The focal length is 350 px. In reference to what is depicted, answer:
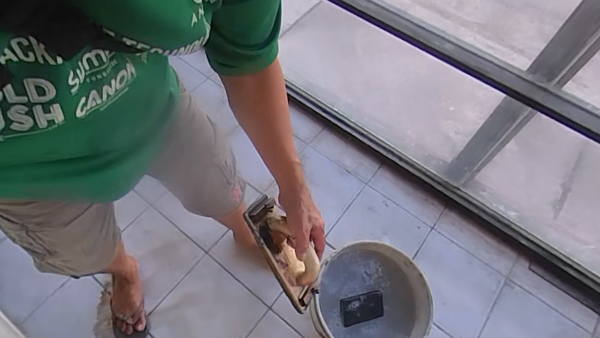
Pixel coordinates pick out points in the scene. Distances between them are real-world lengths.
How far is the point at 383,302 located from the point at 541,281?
2.588ft

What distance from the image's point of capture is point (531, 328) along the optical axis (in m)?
1.282

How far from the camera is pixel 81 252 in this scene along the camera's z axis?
29.49 inches

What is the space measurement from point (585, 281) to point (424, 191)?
68.8 centimetres

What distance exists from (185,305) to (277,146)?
90.2 centimetres

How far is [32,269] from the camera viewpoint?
4.148 feet

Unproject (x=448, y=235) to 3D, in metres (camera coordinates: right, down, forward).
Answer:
(0.601, 0.267, 1.429)

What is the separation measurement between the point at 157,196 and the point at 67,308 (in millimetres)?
472

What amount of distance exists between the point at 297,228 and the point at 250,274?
0.710m

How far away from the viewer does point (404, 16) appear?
1098 mm

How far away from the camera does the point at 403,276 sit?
1.039 meters

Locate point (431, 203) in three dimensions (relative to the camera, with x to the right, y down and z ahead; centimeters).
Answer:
(56.2, 14.6, 150.5)

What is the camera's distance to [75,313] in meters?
1.196

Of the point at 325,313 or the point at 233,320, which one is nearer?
the point at 325,313

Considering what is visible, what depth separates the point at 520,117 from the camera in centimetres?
107.1

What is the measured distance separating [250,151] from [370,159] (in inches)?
21.11

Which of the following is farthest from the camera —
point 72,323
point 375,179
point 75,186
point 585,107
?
point 375,179

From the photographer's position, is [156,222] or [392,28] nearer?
[392,28]

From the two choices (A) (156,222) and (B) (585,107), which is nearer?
(B) (585,107)

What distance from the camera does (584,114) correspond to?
0.955 meters

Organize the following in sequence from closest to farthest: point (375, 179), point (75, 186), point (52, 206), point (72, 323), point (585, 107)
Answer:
point (75, 186) < point (52, 206) < point (585, 107) < point (72, 323) < point (375, 179)

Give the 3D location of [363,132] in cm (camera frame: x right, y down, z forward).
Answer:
(29.4, -16.8, 162.9)

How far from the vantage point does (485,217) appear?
1.436 m
